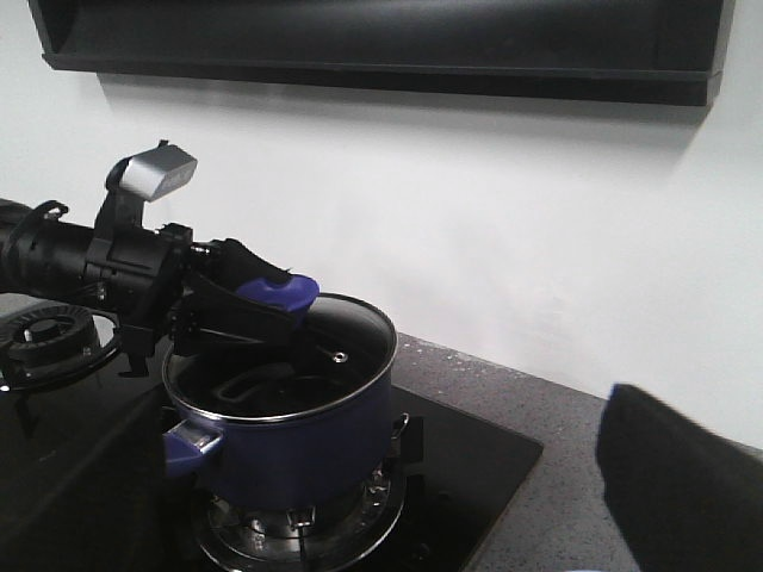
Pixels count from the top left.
To bring the fingertips to the pot at x=292, y=435, the gripper must move 56 mm to the left, 153 mm down and 210 mm forward.
